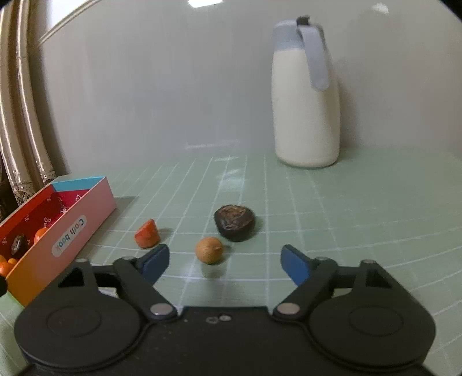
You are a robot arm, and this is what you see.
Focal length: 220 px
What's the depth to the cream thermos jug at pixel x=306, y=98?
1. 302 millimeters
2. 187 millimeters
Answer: 1
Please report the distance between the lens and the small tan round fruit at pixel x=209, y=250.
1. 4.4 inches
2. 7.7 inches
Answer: 2
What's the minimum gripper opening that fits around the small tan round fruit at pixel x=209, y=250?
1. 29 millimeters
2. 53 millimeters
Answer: 1
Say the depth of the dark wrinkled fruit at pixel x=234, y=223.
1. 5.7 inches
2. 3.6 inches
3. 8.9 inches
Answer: 3
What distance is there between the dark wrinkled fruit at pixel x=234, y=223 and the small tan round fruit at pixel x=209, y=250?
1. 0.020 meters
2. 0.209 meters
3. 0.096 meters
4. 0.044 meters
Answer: 4
